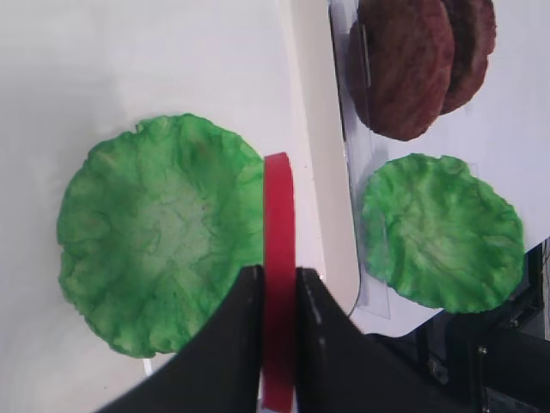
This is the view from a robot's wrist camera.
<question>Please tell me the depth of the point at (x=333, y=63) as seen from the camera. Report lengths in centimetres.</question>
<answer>Approx. 25.5 cm.</answer>
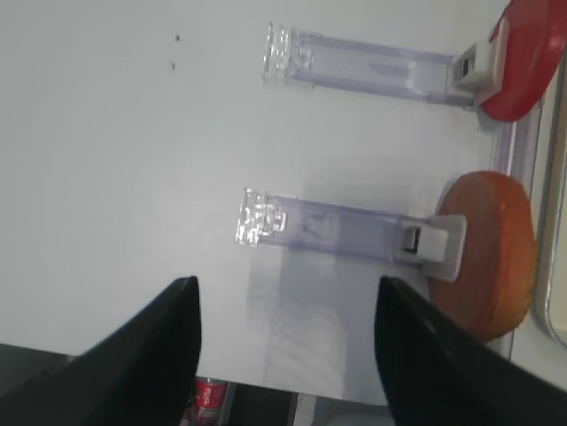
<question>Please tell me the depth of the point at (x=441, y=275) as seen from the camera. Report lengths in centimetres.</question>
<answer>Approx. 24.9 cm.</answer>
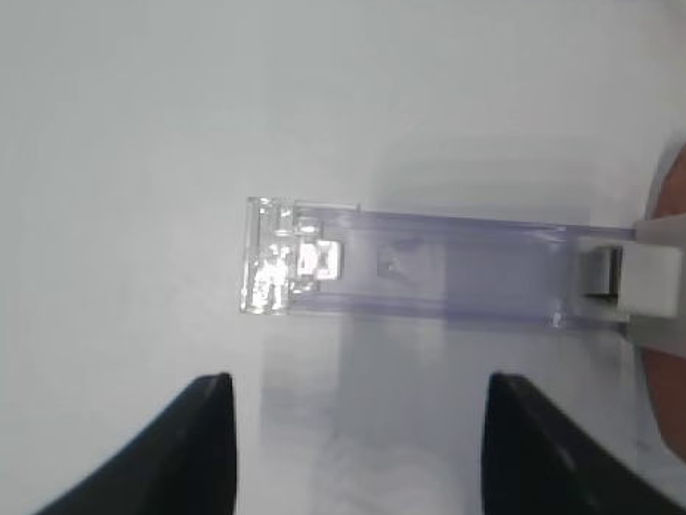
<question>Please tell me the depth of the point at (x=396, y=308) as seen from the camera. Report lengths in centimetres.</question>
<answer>Approx. 24.0 cm.</answer>
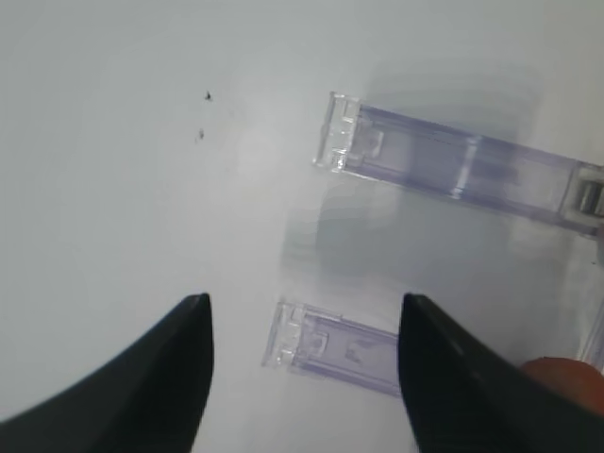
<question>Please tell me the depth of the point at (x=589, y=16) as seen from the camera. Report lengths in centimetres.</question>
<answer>Approx. 22.2 cm.</answer>
